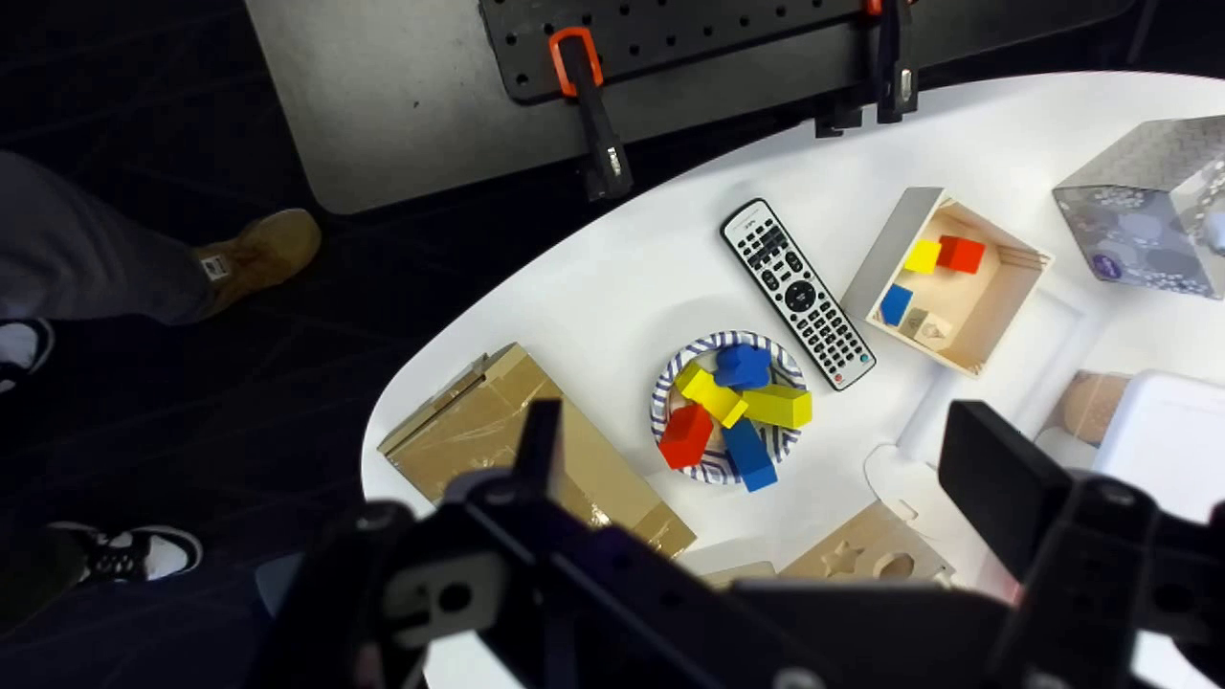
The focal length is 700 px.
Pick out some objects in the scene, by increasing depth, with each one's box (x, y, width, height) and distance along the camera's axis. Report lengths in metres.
- black clamp: [548, 27, 85, 173], 0.450 m
- silver patterned tissue box: [1054, 116, 171, 184], 0.594 m
- brown cardboard box: [378, 344, 317, 213], 0.607 m
- red block: [658, 405, 55, 64], 0.633 m
- blue block: [715, 344, 55, 45], 0.633 m
- remote control: [722, 198, 154, 193], 0.637 m
- yellow block: [742, 384, 71, 45], 0.642 m
- yellow block: [675, 362, 72, 66], 0.646 m
- blue block: [723, 419, 54, 73], 0.656 m
- yellow block: [903, 240, 38, 34], 0.661 m
- red block: [937, 235, 49, 39], 0.664 m
- blue block: [880, 284, 33, 42], 0.674 m
- natural wooden block: [899, 308, 53, 43], 0.679 m
- striped bowl: [649, 331, 158, 154], 0.680 m
- open wooden box: [841, 188, 211, 190], 0.694 m
- natural wooden block: [780, 500, 173, 86], 0.698 m

